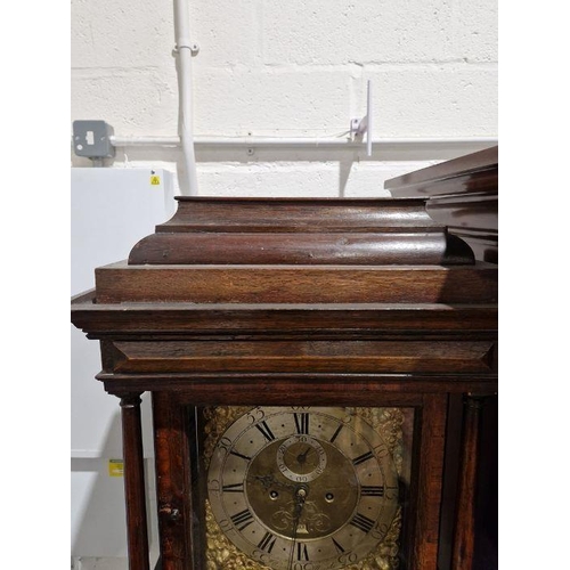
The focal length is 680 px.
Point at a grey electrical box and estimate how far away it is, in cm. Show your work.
Location: (92, 139)
Edge pixels: (73, 127), (114, 153)
Apparent span = sqrt((114 - 73)^2 + (153 - 127)^2) = 49 px
Actual span: about 9.8 cm
Distance = focal length * actual span / apparent span = 680 * 9.8 / 49 = 136.0 cm
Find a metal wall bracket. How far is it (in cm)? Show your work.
Location: (364, 123)
Edge pixels: (366, 153), (368, 80)
Apparent span = sqrt((368 - 366)^2 + (153 - 80)^2) = 73 px
Actual span: about 14.7 cm
Distance = focal length * actual span / apparent span = 680 * 14.7 / 73 = 136.9 cm
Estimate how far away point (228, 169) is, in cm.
139.9
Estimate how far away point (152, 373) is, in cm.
91.5
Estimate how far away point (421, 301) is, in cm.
90.6
